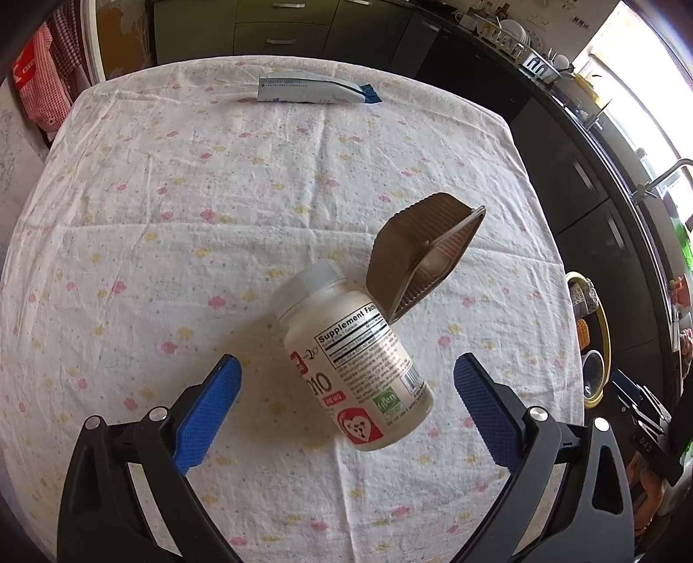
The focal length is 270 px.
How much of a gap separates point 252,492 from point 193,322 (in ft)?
0.32

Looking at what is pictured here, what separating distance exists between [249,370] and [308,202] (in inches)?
4.45

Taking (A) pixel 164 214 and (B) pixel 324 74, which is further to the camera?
(B) pixel 324 74

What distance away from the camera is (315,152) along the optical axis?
194mm

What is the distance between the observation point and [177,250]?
139mm

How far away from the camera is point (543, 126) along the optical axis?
1.736ft

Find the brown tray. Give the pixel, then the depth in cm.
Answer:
(418, 256), 10.9 cm

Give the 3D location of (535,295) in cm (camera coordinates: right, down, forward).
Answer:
(18.1, 0.9, 20.6)

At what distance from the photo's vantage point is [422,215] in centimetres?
11.5

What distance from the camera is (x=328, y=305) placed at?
0.11 m

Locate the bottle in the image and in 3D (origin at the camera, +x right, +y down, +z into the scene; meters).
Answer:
(353, 362), at (0.004, 0.029, 0.100)

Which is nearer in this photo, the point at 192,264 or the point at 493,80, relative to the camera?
the point at 192,264

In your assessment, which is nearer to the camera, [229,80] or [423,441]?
[423,441]

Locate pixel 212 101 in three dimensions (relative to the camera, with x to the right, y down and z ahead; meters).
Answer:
(-0.128, -0.180, 0.191)

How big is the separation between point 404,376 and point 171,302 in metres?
0.13

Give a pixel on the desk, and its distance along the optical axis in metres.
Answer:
(130,208), 0.137 metres

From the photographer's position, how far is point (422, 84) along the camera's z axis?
0.845ft

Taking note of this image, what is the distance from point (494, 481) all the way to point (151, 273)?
0.901 ft

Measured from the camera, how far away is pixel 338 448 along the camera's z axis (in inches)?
4.89

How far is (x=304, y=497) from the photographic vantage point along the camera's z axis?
0.358 feet
